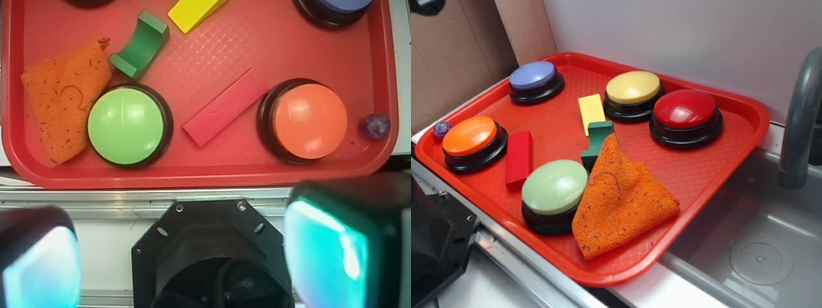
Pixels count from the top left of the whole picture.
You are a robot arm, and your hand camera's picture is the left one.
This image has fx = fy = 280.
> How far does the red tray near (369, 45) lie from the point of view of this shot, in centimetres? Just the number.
29.7
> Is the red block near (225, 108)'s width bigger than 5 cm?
no
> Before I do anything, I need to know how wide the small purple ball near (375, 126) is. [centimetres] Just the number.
2.8
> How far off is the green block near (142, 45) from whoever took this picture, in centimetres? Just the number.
27.9
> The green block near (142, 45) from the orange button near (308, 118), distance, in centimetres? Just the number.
17.5
